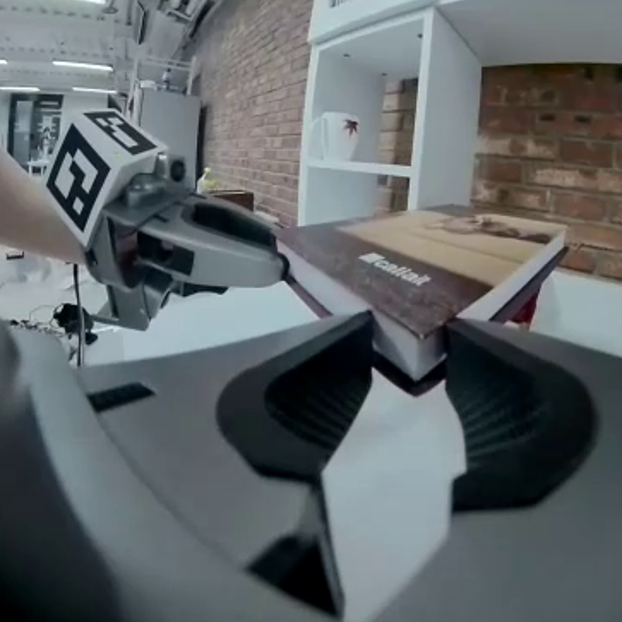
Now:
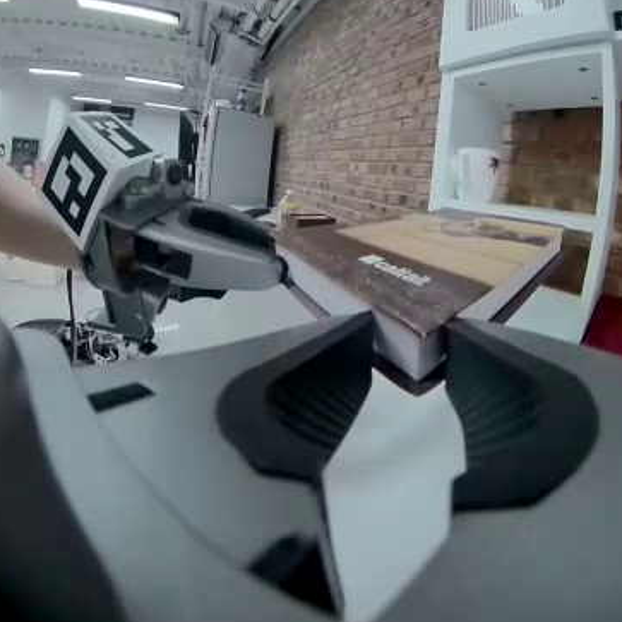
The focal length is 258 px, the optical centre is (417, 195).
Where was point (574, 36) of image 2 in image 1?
[405, 5]
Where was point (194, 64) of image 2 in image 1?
[123, 44]
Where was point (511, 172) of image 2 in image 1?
[397, 138]
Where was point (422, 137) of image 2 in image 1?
hidden
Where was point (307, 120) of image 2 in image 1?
[230, 98]
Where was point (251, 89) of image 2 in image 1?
[178, 69]
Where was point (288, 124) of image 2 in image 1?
[214, 102]
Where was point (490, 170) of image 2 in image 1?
[347, 132]
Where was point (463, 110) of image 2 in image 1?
[330, 80]
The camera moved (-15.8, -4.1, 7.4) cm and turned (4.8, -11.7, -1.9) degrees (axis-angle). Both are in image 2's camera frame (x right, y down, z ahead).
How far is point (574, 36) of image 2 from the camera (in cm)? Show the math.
Match in image 1: (405, 5)
Lens distortion: too large to triangulate
Estimated depth ≈ 29.5 cm
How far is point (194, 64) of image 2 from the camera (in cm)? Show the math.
Match in image 1: (123, 44)
Lens distortion: too large to triangulate
Estimated depth ≈ 314.8 cm
